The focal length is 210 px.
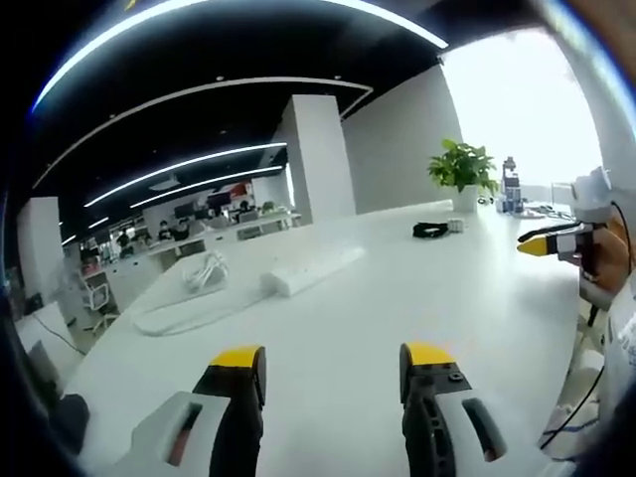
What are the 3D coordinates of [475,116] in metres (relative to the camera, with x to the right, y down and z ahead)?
(1.667, -1.467, 1.561)

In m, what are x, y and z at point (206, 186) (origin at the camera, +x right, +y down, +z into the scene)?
(-2.971, -1.493, 4.372)

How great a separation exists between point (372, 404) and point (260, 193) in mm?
5290

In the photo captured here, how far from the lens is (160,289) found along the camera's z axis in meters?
0.376

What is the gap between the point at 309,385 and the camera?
14.3 cm

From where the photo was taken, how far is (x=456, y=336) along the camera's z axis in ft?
0.523

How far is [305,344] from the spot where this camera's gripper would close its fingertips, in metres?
0.089

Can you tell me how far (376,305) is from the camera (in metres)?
0.248

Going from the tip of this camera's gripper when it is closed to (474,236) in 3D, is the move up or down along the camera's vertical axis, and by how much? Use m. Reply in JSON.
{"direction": "up", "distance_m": 0.079}

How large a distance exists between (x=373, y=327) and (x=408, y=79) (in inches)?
123.55

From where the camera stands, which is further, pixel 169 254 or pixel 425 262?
pixel 169 254

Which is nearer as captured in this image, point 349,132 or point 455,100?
point 455,100

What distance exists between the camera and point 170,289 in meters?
0.373

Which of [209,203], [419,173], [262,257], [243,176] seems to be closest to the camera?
[262,257]

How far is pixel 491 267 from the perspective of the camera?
267 mm

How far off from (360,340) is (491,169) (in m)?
1.014

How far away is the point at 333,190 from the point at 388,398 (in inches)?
111.12

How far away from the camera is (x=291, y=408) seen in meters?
0.119

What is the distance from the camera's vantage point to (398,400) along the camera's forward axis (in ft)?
0.368

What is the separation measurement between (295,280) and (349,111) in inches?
146.47

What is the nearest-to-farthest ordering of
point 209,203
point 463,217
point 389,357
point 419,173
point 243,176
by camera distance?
point 389,357, point 463,217, point 419,173, point 209,203, point 243,176

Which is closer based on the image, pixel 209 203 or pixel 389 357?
pixel 389 357

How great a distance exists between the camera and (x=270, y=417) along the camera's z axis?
0.111 metres

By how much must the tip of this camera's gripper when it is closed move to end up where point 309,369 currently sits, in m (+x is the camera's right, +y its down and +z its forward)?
(-0.013, 0.057, 0.037)

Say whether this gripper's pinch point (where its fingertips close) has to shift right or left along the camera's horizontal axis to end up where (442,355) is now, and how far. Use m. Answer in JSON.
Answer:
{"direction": "right", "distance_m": 0.060}

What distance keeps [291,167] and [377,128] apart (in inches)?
57.31

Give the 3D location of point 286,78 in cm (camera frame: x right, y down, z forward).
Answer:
(-55.3, -230.3, 212.4)
